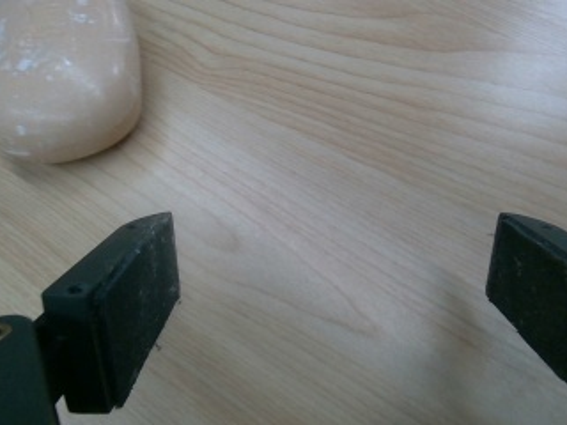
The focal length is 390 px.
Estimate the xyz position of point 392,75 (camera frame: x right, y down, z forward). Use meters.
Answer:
(0.043, -0.054, 0.149)

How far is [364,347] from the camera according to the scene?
10.5 cm

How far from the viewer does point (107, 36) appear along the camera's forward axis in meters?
0.137

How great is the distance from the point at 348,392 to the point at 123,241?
6.8cm

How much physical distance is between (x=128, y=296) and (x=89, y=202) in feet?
0.252

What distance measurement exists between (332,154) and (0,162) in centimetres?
12.2

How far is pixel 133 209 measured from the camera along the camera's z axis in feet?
0.433

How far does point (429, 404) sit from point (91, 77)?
0.141 meters

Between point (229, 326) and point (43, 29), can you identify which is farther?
point (43, 29)

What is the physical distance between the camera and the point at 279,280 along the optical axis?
0.116 meters

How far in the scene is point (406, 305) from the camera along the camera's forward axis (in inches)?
4.28

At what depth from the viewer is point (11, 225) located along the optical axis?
0.438 feet

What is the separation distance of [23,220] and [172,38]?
95 millimetres

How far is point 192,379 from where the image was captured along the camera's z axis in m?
0.105

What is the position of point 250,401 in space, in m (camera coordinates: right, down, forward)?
(-0.008, 0.050, 0.102)

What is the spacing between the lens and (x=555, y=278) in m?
0.069

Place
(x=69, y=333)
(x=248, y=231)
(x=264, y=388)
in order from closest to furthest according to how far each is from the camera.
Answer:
(x=69, y=333)
(x=264, y=388)
(x=248, y=231)

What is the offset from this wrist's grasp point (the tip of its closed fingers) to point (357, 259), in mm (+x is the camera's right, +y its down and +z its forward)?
(8, 8, 4)

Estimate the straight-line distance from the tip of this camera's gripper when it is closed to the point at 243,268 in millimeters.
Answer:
29

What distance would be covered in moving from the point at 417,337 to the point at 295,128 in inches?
3.22

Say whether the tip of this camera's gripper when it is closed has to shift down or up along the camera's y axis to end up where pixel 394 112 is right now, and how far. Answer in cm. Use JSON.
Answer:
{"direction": "up", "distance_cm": 4.3}

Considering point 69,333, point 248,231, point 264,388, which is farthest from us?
point 248,231

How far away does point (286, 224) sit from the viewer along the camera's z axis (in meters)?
0.124

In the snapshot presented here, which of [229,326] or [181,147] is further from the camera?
[181,147]

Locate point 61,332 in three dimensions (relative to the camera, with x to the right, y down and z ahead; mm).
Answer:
(-35, 19, 63)

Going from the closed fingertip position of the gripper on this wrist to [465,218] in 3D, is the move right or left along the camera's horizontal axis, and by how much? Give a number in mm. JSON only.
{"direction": "right", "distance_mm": 43}

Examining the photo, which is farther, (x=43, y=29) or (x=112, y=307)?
(x=43, y=29)
